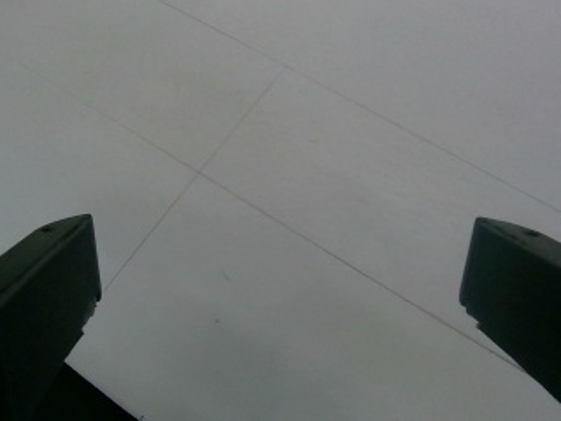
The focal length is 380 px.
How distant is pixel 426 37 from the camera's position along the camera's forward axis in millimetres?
267

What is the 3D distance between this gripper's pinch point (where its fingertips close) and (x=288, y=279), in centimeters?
7.7

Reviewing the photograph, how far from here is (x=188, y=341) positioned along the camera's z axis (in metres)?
0.167

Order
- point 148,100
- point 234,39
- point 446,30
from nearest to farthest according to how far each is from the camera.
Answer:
1. point 148,100
2. point 234,39
3. point 446,30

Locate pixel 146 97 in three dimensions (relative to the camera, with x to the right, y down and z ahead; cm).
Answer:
(-7.8, -6.6, 21.5)

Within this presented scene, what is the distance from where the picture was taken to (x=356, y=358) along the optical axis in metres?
0.175

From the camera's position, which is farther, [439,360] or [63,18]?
[63,18]

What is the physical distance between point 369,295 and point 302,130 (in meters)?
0.097

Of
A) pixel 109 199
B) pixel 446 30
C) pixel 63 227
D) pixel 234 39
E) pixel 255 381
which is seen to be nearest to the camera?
pixel 63 227

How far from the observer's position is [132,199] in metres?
0.189

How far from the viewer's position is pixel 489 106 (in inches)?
9.82

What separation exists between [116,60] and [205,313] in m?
0.161

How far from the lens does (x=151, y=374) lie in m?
0.159

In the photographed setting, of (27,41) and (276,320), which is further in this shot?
(27,41)

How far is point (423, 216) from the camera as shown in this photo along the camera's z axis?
8.26 inches

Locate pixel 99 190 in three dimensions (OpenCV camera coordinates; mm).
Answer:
(-93, -10, 188)

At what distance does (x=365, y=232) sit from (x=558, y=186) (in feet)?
0.393

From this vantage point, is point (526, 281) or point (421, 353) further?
point (421, 353)

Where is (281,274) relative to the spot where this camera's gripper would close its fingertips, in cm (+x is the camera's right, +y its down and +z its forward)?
(0.2, 2.4, 7.3)

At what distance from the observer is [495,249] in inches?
3.55

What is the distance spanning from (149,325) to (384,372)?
0.107 meters

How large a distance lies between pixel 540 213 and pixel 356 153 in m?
0.104

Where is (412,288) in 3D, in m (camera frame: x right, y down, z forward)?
(0.064, 0.038, 0.192)

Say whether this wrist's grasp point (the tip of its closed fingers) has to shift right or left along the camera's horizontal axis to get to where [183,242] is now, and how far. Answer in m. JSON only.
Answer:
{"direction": "left", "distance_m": 0.046}

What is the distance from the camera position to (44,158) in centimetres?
19.0

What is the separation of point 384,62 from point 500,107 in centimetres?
7.6

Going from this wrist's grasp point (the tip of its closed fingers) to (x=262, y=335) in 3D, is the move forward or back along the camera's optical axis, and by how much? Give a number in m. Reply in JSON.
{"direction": "forward", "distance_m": 0.060}
